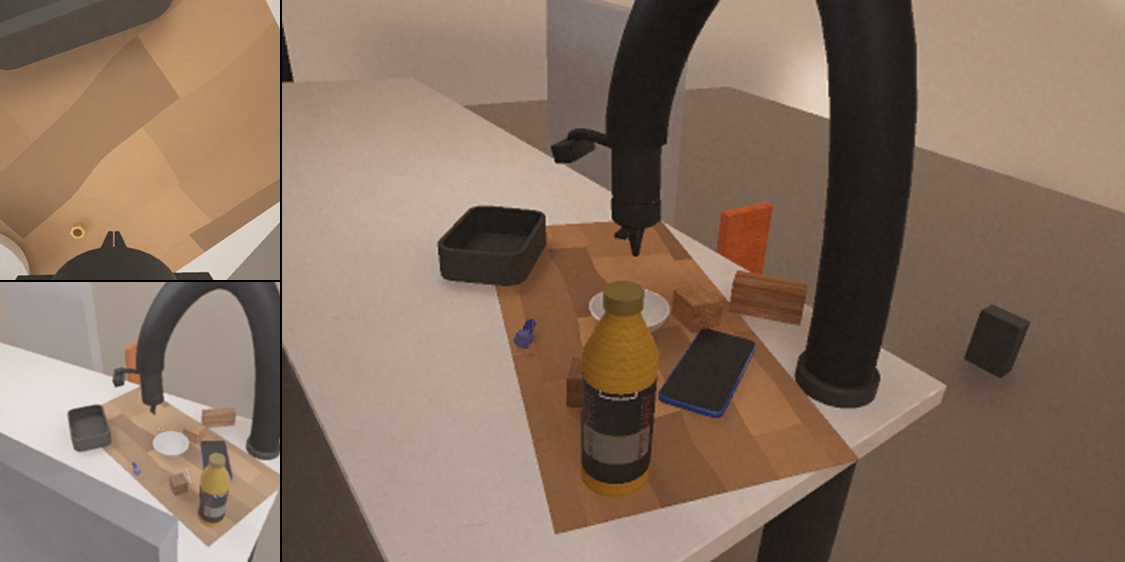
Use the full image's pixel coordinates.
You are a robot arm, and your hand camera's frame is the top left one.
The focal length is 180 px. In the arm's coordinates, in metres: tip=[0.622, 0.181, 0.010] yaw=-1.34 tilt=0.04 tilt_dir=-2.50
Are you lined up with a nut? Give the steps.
Nut: at (76, 233)
Spot straight below the gripper: (112, 211)
Gap right in the image ≈ -0.036 m
Gap up in the image ≈ -0.021 m
Image right, in the arm's axes = (cos(yaw), sin(yaw)) = (cos(-1.34), sin(-1.34)) = (0.229, -0.973)
Image up, in the arm's axes = (-sin(yaw), cos(yaw)) = (0.973, 0.229)
Move = gap right × image right + gap up × image up = -0.036 × (0.229, -0.973) + (-0.021) × (0.973, 0.229) = (-0.029, 0.030) m
New position = tip + move = (0.622, 0.181) + (-0.029, 0.030) = (0.593, 0.211) m
Distance to move = √((-0.029)² + 0.030²) = 0.042 m
Lined up (within 0.02 m)? 0.042 ≥ 0.02, so no
